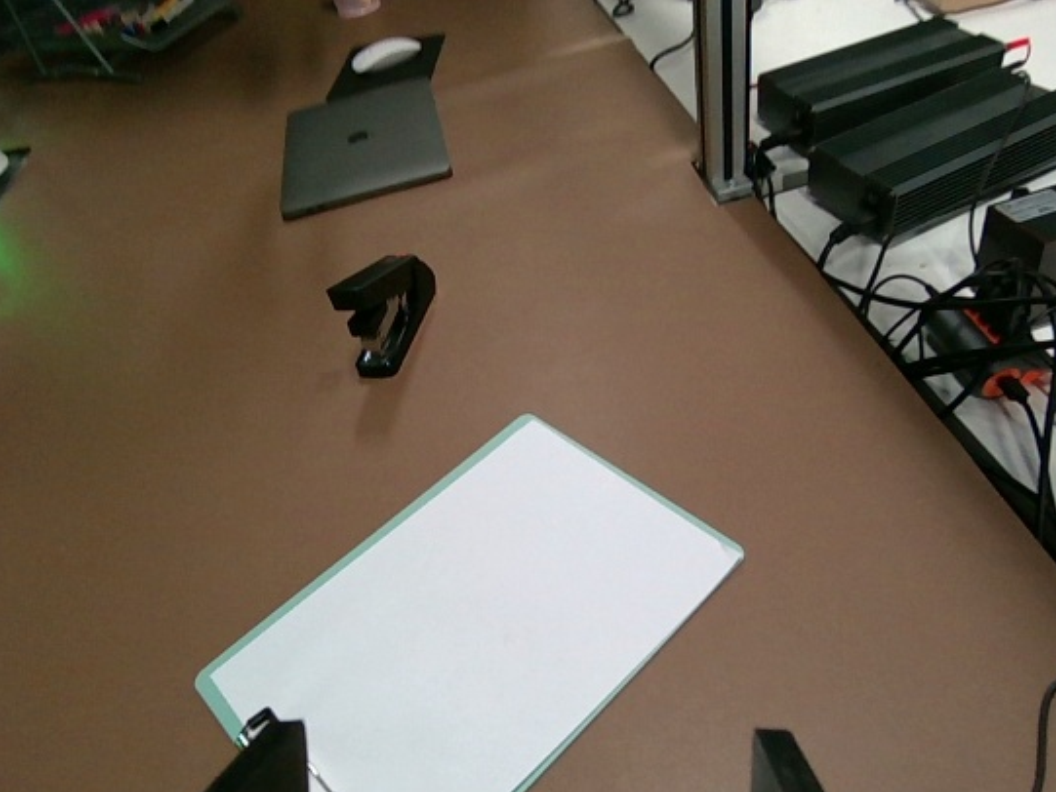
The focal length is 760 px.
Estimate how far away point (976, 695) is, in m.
0.418
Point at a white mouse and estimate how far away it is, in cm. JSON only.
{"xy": [389, 51], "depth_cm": 120.6}
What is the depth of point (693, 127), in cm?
90.9
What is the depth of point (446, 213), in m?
0.860
